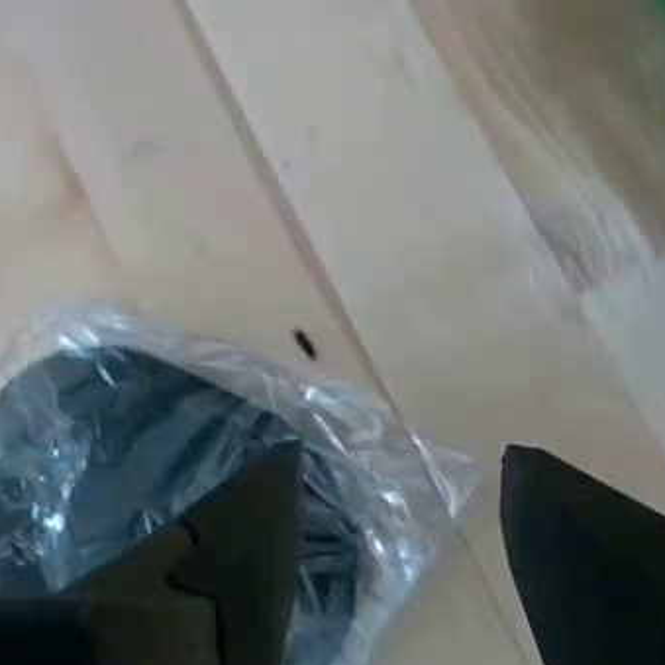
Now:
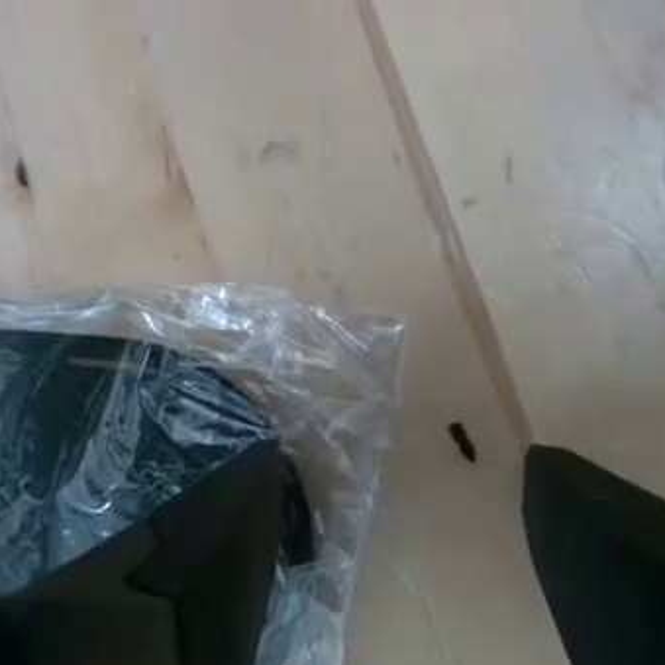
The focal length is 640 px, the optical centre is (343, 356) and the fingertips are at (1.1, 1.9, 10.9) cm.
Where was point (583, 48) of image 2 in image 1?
[352, 43]
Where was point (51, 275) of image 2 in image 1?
out of view
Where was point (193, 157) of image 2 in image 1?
[82, 163]
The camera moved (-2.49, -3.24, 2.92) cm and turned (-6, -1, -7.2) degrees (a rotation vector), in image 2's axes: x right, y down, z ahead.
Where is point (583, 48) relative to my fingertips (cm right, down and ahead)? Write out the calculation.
Match in image 1: (352, 43)
Lens distortion: small
With the camera's turn undone = (352, 43) rotated by (6, 1, 7.2) degrees = (410, -40)
Shift in x = 410 − 583 = -173 px
Pixels from centre = 410 − 343 = 67 px
Depth = (focal length × move right − pixels from centre × move ahead) / shift = (640 × (-2.49) − 67 × 2.92) / (-173) = (-1593.6 − 195.64) / (-173) = -1789.24 / (-173) = 10.3 cm
Right of the camera = (x − centre x) × depth / focal length = (583 − 343) × 10.3 / 640 = 3.9 cm
Down from the camera = (y − centre y) × depth / focal length = (48 − 356) × 10.3 / 640 = -5.0 cm
From the fingertips = (right, down, depth) − fingertips = (3.9, -5.0, 10.3) − (1.1, 1.9, 10.9) = (2.8, -6.9, -0.6) cm
Would closing now pinch that exact spot? no
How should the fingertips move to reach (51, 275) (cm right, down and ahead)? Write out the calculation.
Match in image 1: out of view, so can't triangulate
Depth ≈ 12.7 cm
Right of the camera = (x − centre x) × depth / focal length = (51 − 343) × 12.7 / 640 = -5.8 cm
Down from the camera = (y − centre y) × depth / focal length = (275 − 356) × 12.7 / 640 = -1.6 cm
From the fingertips = (right, down, depth) − fingertips = (-5.8, -1.6, 12.7) − (1.1, 1.9, 10.9) = (-6.9, -3.5, 1.8) cm
Would closing now pinch that exact spot? no
